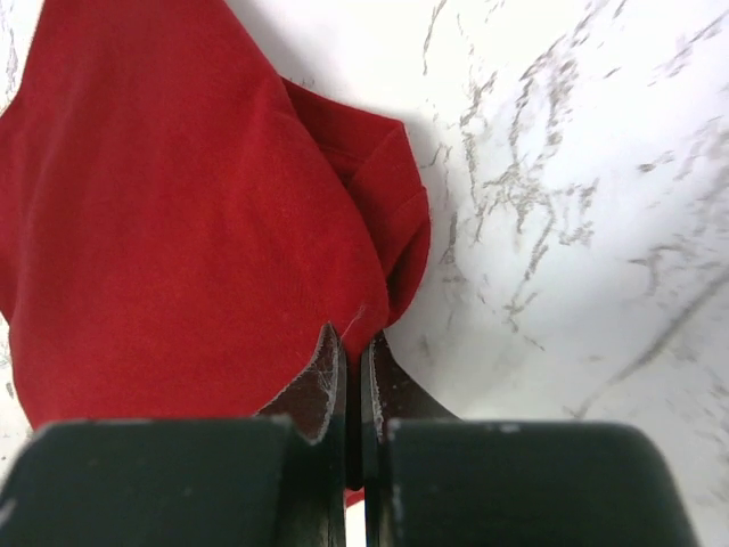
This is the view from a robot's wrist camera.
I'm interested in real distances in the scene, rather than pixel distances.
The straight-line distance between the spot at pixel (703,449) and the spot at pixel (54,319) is 26.6 cm.
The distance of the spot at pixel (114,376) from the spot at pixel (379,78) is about 17.7 cm.
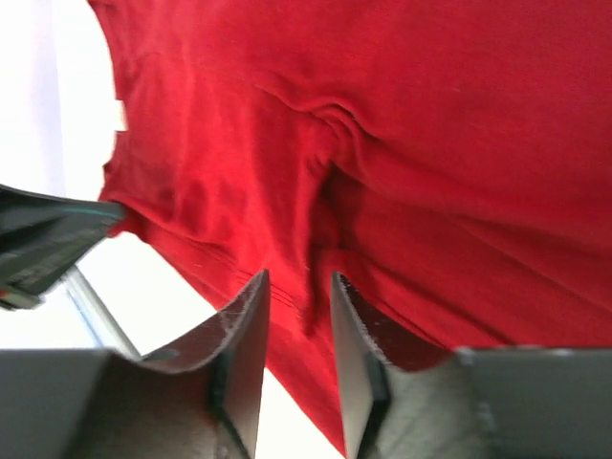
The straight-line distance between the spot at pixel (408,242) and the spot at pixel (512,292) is 4.2 cm.
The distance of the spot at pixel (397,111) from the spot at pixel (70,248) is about 22.3 cm.
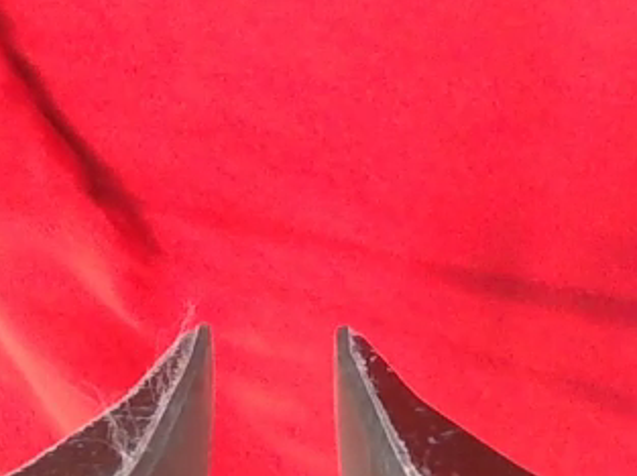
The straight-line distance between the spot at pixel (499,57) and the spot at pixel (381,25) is 3.4 cm.
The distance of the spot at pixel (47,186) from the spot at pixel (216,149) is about 5.9 cm.
